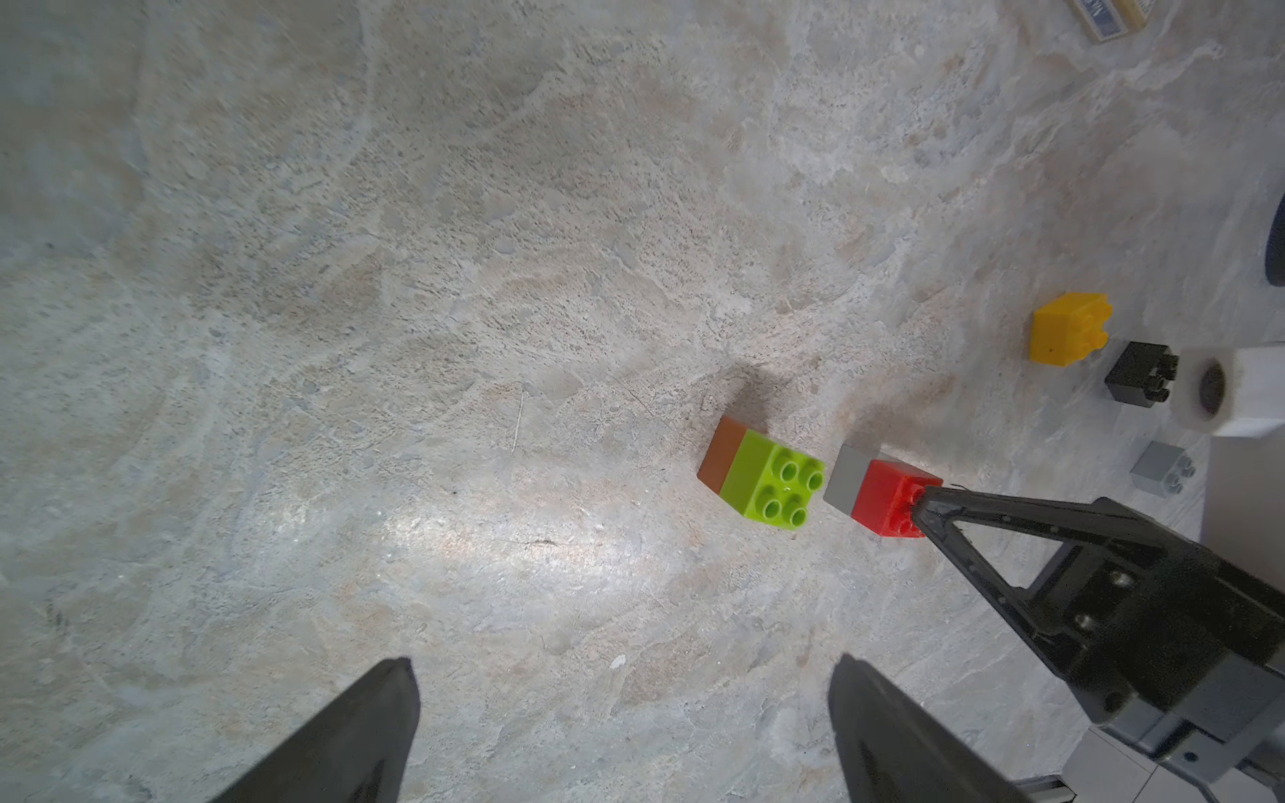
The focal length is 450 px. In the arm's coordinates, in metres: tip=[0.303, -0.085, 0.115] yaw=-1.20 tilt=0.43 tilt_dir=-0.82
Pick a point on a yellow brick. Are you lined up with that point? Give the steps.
Yellow brick: pixel (1068, 336)
Spot straight below the gripper: (529, 479)
Gap right in the image: about 0.309 m
Gap up in the image: about 0.041 m
Image right, in the arm's axes = (cos(yaw), sin(yaw)) = (cos(-1.20), sin(-1.20)) = (0.362, -0.932)
Image up, in the arm's axes = (-sin(yaw), cos(yaw)) = (0.932, 0.362)
Move = gap right * image right + gap up * image up = 0.309 * (0.362, -0.932) + 0.041 * (0.932, 0.362) = (0.150, -0.273) m
Target = tip + move = (0.303, -0.085) + (0.150, -0.273) = (0.453, -0.358) m
Length of the move = sqrt(0.150^2 + (-0.273)^2) = 0.311 m
Lined up (within 0.02 m)? 0.311 >= 0.02, so no
